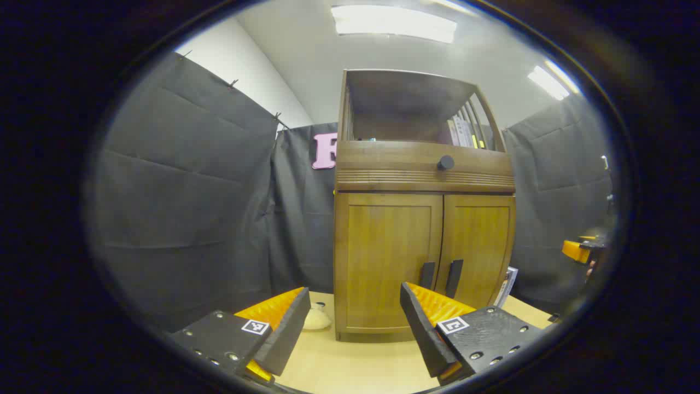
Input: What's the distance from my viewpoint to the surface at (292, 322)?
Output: It's roughly 8.7 centimetres from the lens.
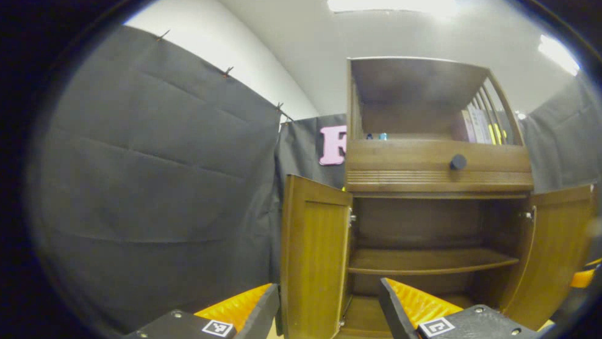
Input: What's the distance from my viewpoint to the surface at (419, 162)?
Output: It's roughly 42.2 centimetres from the lens.
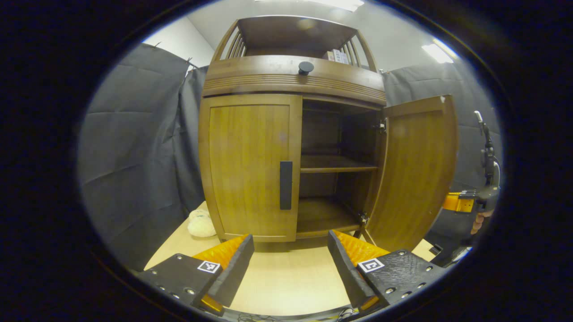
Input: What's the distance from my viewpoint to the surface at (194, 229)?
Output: It's roughly 48.3 centimetres from the lens.
